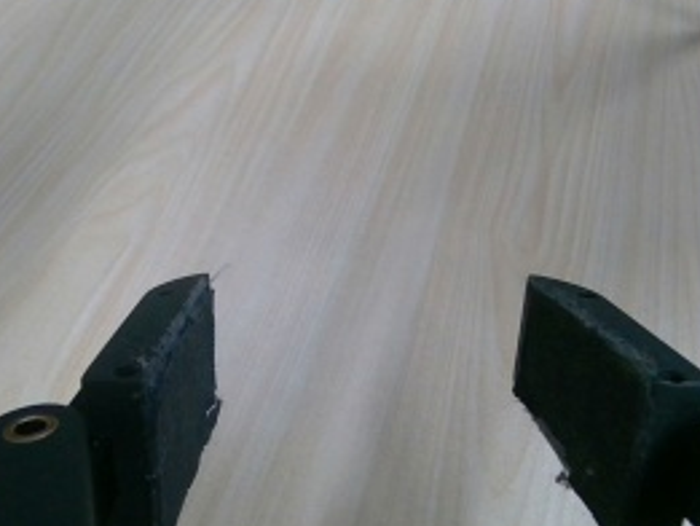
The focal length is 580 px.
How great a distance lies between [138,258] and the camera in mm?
236

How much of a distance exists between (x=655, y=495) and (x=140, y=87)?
0.30 meters

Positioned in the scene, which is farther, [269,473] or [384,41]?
[384,41]

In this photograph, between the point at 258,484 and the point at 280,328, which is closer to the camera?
the point at 258,484

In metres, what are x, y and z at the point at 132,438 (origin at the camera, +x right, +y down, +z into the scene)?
(-0.027, 0.022, 0.071)

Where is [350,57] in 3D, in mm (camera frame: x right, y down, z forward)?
(-1, -109, 315)

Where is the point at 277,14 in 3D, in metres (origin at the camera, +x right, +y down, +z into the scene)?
(-0.043, -0.146, 0.345)

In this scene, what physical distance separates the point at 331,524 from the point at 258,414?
43 mm

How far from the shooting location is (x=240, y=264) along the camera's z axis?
9.14 inches

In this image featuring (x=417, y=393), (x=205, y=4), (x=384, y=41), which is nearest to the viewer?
(x=417, y=393)

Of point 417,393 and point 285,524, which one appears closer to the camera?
point 285,524

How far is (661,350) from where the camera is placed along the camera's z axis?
3.15 inches

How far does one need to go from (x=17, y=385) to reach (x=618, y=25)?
0.34 m

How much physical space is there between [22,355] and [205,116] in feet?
0.47

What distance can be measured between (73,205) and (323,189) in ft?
0.37

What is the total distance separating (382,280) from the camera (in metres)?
0.23

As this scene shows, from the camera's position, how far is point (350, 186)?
25.6 cm

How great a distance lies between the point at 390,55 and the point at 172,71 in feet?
0.39

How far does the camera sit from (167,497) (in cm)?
7.6

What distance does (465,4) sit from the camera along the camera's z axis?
1.124 ft

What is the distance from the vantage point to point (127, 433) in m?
0.07

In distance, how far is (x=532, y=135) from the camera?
0.27 m

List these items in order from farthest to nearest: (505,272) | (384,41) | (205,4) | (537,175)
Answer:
(205,4) → (384,41) → (537,175) → (505,272)
